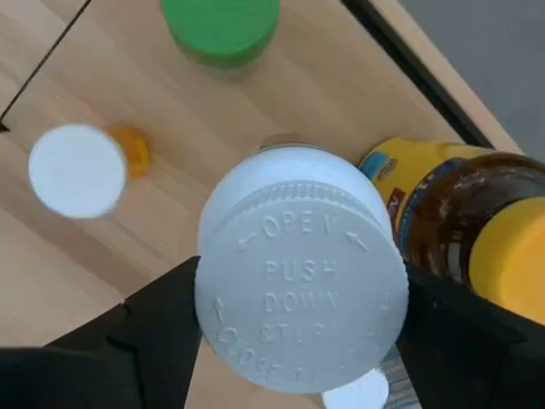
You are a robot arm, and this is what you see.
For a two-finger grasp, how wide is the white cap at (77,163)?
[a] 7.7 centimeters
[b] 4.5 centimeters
[b]
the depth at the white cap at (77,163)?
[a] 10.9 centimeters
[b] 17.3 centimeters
[b]
